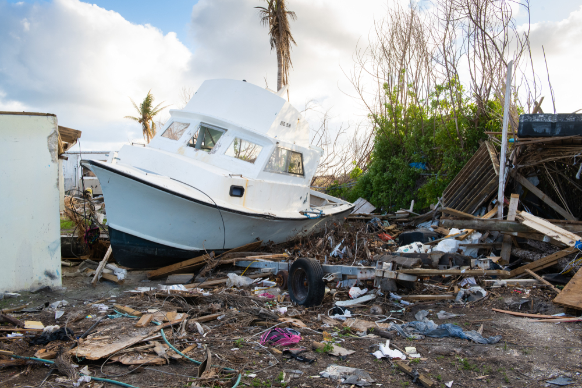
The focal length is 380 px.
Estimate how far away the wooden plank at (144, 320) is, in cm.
399.0
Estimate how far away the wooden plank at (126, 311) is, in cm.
438.3
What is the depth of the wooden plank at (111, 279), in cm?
620.7
